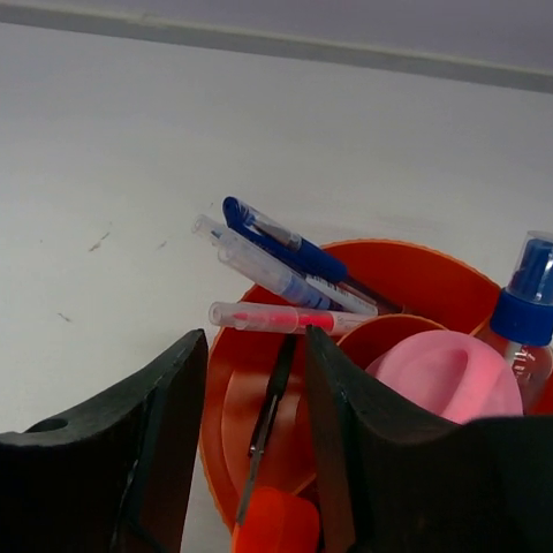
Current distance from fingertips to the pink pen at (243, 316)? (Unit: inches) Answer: About 0.9 in
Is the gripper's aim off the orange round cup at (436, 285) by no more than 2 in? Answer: No
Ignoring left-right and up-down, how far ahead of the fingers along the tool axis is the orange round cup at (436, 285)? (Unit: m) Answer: About 0.063 m
